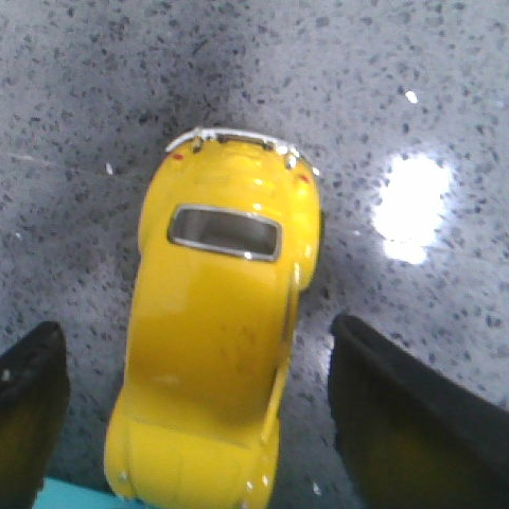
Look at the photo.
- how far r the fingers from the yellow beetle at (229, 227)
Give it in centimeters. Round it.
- 4 cm.
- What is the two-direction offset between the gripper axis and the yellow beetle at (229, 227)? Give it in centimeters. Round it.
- 1 cm to the right and 3 cm up.
